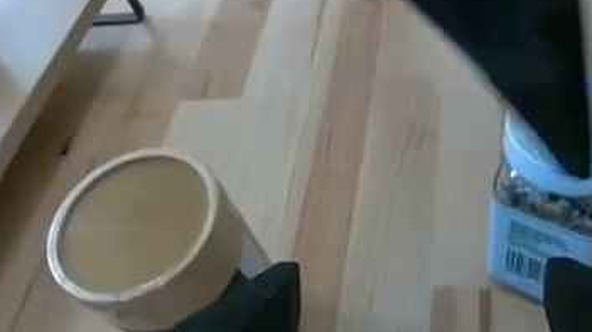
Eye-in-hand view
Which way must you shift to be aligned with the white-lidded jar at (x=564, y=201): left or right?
Right
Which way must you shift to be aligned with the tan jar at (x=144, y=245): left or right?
Left
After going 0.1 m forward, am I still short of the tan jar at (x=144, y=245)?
Nope
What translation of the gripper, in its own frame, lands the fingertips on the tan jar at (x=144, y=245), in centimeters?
8.5 cm left; 2.5 cm down; 6.9 cm forward
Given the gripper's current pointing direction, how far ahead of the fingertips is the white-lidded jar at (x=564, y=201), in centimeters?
7.3 cm
